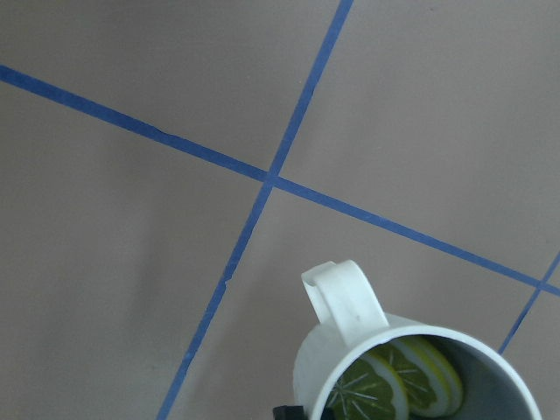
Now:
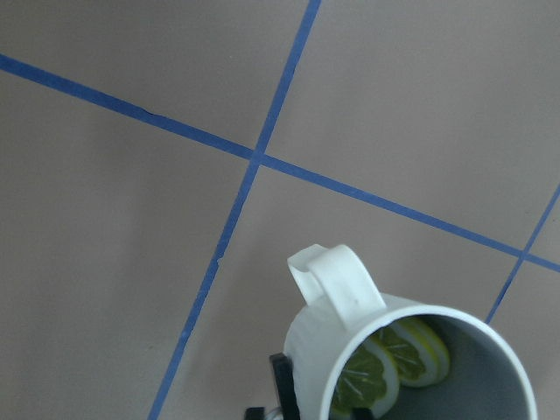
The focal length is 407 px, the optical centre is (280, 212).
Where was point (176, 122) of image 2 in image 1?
[189, 142]
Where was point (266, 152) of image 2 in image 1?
[280, 174]
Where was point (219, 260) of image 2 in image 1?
[227, 282]
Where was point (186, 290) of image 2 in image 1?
[192, 311]
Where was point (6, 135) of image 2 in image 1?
[16, 151]
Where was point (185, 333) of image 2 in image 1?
[189, 355]
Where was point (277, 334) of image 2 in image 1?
[283, 359]
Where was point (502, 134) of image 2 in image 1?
[525, 162]
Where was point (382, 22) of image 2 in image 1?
[406, 45]
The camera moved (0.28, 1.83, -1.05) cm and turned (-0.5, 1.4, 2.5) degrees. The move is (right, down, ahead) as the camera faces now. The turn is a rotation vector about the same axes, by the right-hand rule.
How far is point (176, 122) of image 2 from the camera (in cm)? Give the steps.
Same point in image 1: (189, 142)
Lens distortion: small
Corrected for the turn = (189, 142) rotated by (0.5, -1.4, -2.5) degrees = (175, 142)
Disparity in y = 142 − 122 = 20 px
Pixels from centre = 142 − 212 = -70 px
Depth = (focal length × move down − pixels from centre × move ahead) ÷ disparity = (407 × 1.83 − (-70) × (-1.05)) ÷ 20 = (744.81 − 73.5) ÷ 20 = 671.31 ÷ 20 = 33.6 cm
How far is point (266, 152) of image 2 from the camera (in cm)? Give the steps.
Same point in image 1: (280, 174)
Lens distortion: small
Corrected for the turn = (280, 174) rotated by (0.5, -1.4, -2.5) degrees = (268, 171)
Disparity in y = 171 − 152 = 19 px
Pixels from centre = 171 − 212 = -41 px
Depth = (focal length × move down − pixels from centre × move ahead) ÷ disparity = (407 × 1.83 − (-41) × (-1.05)) ÷ 19 = (744.81 − 43.05) ÷ 19 = 701.76 ÷ 19 = 36.9 cm
